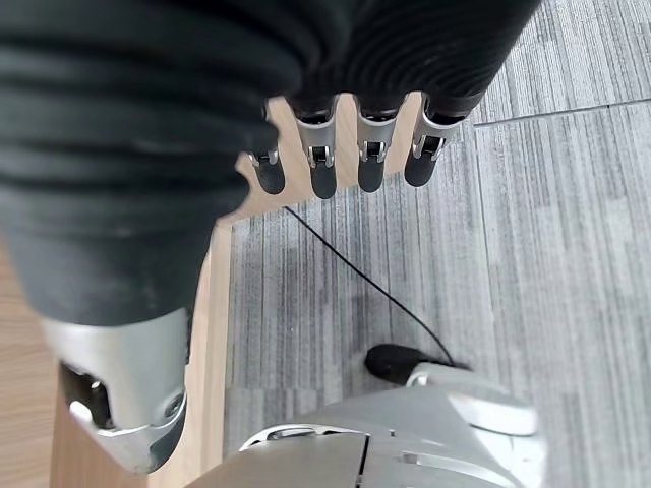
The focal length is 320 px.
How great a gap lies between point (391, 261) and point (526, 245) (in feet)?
0.77

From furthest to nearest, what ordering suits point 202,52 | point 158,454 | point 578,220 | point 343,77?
1. point 578,220
2. point 158,454
3. point 343,77
4. point 202,52

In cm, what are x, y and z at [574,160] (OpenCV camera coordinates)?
(48.0, -17.7, 57.7)

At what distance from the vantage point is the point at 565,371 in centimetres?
51.7

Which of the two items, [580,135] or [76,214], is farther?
[580,135]

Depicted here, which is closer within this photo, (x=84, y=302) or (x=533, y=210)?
(x=84, y=302)

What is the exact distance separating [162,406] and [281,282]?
576 millimetres

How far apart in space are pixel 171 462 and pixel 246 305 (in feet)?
1.03

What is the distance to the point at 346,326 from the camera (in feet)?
2.01

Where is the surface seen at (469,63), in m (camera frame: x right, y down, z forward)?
(0.039, -0.047, 0.077)

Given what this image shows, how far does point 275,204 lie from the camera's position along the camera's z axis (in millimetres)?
637

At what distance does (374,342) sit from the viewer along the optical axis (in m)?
0.59

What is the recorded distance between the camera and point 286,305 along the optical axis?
0.65m

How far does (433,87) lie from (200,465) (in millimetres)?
686

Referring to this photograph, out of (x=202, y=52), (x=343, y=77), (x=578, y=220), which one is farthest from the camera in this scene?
(x=578, y=220)

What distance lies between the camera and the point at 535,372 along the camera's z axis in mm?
526

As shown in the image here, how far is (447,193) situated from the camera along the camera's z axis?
616 millimetres

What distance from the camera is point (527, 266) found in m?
0.56

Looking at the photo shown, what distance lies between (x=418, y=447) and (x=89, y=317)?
17.9 centimetres

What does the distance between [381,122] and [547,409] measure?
1.927 ft

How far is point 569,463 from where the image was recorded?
0.49 metres

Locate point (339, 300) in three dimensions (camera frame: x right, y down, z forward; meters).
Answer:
(0.058, 0.083, 0.625)

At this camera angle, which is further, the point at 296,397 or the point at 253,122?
the point at 296,397
